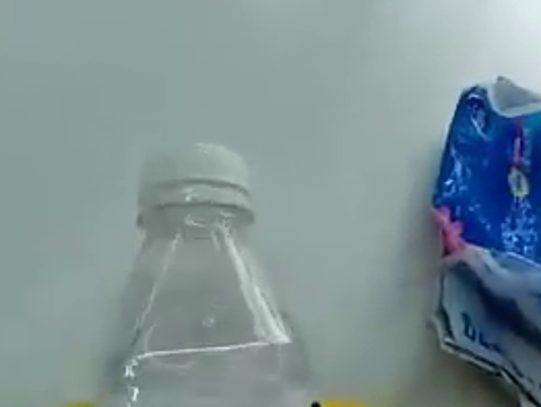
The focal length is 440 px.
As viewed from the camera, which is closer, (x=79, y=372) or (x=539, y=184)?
(x=79, y=372)

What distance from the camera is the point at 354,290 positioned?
0.18 metres

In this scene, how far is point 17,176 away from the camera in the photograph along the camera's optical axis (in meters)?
0.17

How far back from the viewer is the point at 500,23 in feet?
1.18

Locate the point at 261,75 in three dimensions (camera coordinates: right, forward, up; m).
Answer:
(-0.004, 0.239, 0.072)

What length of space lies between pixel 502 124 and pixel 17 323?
10.13 inches

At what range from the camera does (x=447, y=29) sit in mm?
319

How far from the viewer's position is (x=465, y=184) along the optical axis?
0.650ft

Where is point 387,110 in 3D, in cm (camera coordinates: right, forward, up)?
(6.9, 24.5, 5.4)

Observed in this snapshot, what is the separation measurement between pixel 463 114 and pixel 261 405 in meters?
0.20

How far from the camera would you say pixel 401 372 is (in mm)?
164

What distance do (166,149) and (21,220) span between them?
2.90 inches

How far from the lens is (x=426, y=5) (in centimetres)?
33.6

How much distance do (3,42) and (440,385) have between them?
30.1 centimetres

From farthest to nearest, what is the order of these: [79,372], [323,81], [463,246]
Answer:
[323,81] → [463,246] → [79,372]

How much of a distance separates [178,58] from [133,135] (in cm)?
6.2

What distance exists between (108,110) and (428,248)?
0.560 feet

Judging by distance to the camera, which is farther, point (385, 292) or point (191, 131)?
point (191, 131)

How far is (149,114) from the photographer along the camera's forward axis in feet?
0.68

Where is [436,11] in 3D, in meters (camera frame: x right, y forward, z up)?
(0.149, 0.335, 0.165)

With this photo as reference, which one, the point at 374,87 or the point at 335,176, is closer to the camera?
the point at 335,176

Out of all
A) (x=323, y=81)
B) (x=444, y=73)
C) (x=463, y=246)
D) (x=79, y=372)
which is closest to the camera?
(x=79, y=372)

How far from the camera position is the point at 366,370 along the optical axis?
0.16 m
